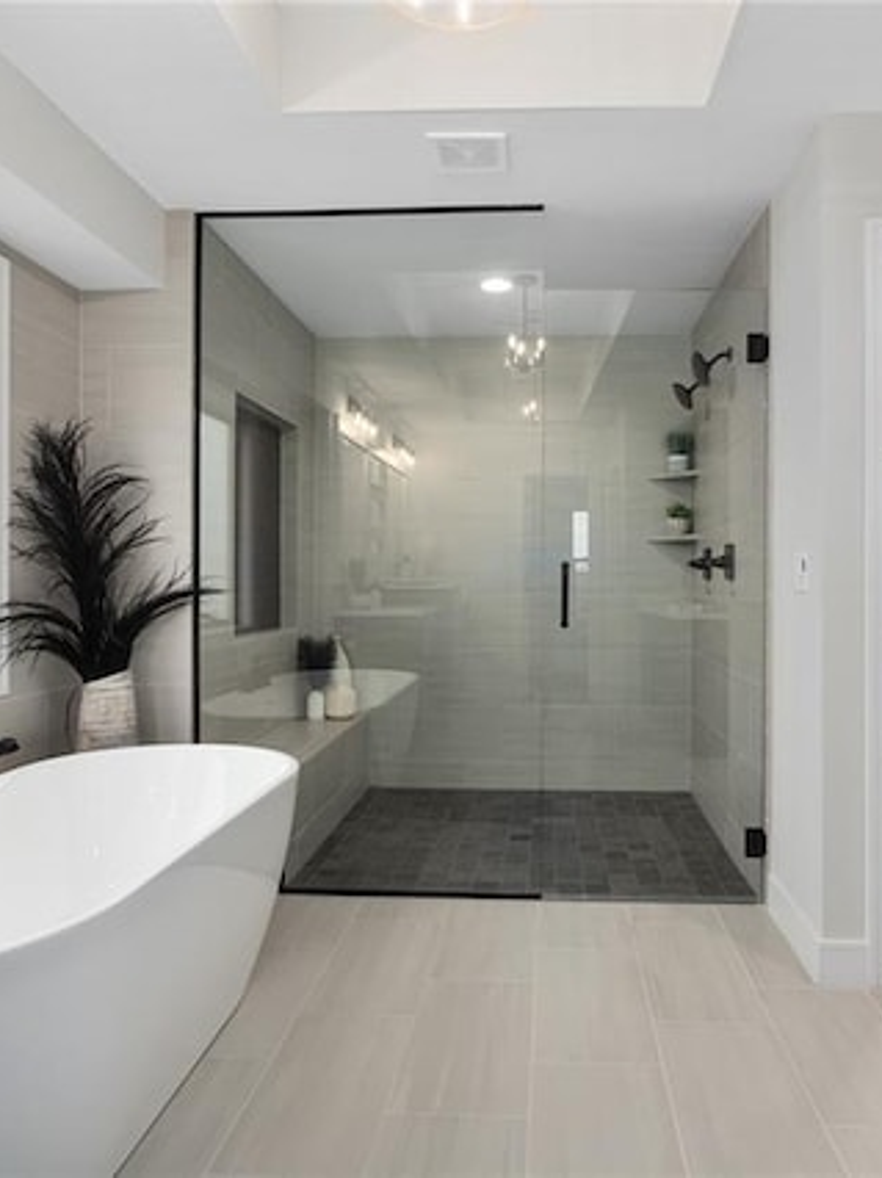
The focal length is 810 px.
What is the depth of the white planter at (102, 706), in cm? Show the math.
Endpoints: (107, 676), (107, 749)
True size ≈ 23.6 cm
Apparent size = 749 − 676 = 73 px
Distance = focal length × true size / apparent size = 810 × 23.6 / 73 = 261.9 cm
